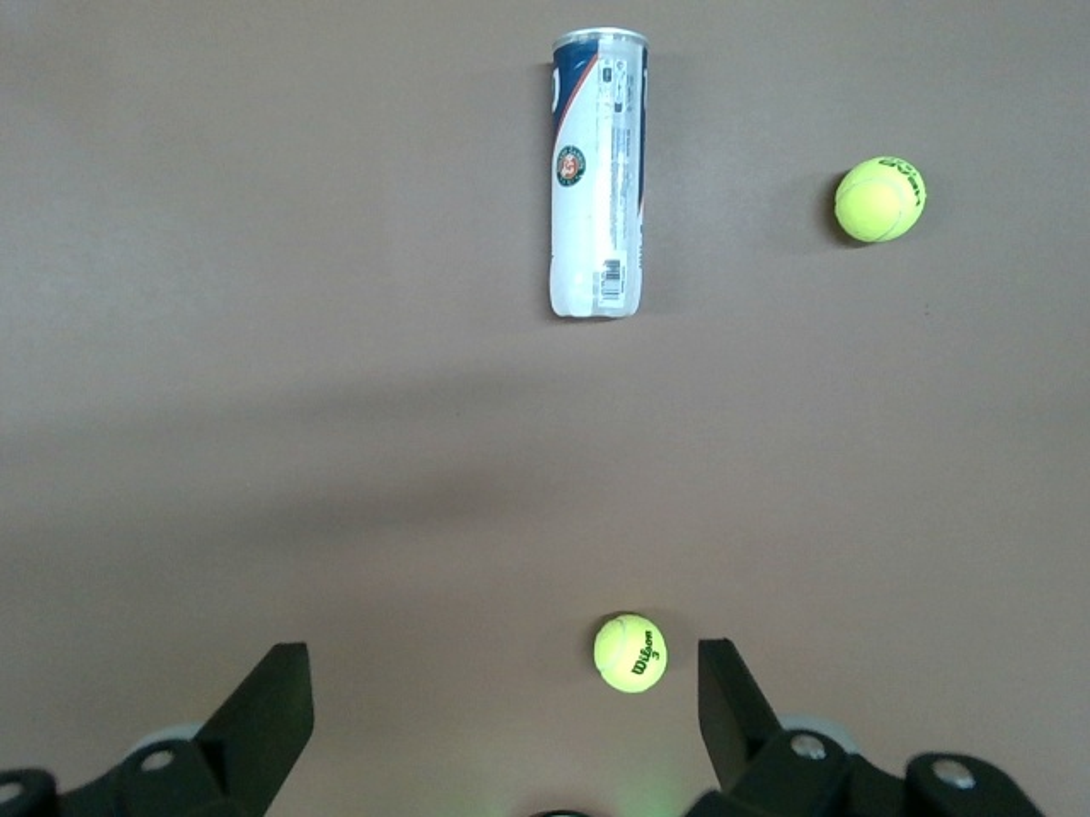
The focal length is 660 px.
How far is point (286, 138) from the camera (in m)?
0.557
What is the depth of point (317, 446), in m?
0.611
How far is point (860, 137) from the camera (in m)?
0.557
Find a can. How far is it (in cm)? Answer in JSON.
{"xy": [598, 174], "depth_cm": 49.8}
